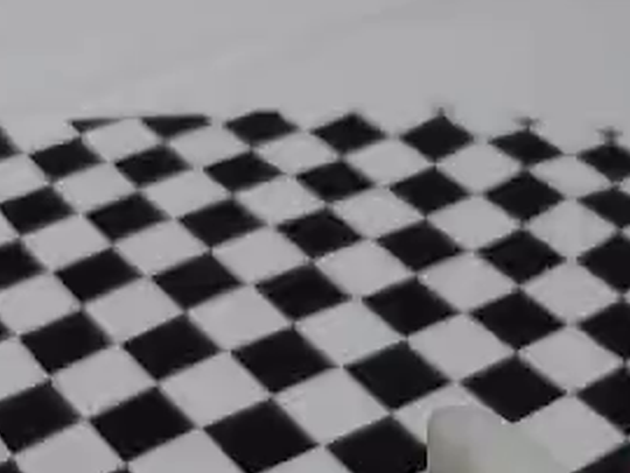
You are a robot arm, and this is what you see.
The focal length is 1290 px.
Is the spot at (43, 15) less than 30 inches from the camera? Return JSON.
Answer: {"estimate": true}
Is the spot at (416, 129) less than 30 inches from the camera? Return JSON.
Answer: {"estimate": true}
Is the spot at (267, 269) less than 8 inches from the camera? Return JSON.
Answer: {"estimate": false}
Is the spot at (407, 66) less than 12 inches from the camera? Return JSON.
Answer: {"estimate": false}
Is the spot at (383, 94) less than 8 inches from the camera? Return JSON.
Answer: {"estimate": false}
Is the spot at (71, 369) less than 20 inches from the camera? Return JSON.
Answer: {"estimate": true}
How far into the scene is the spot at (267, 110), counting from the camera? [inches] Round it. Return JSON.
Answer: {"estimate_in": 17}
need distance the spot at (267, 110) to the spot at (407, 66)
[inches] Round it. Return JSON.
Answer: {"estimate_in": 2}
